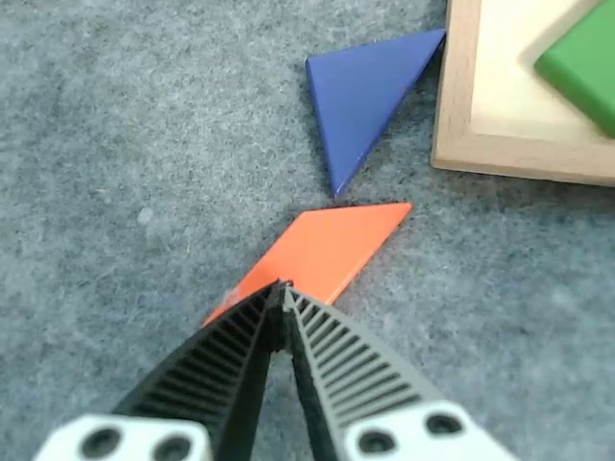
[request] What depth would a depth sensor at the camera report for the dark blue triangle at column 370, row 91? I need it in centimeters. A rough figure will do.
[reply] 14 cm.
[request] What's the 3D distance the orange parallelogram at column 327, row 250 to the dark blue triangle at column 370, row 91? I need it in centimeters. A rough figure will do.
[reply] 5 cm.
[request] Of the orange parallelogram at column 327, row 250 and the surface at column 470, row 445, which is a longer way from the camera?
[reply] The orange parallelogram at column 327, row 250.
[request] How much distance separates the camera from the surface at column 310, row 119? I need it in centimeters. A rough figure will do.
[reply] 15 cm.
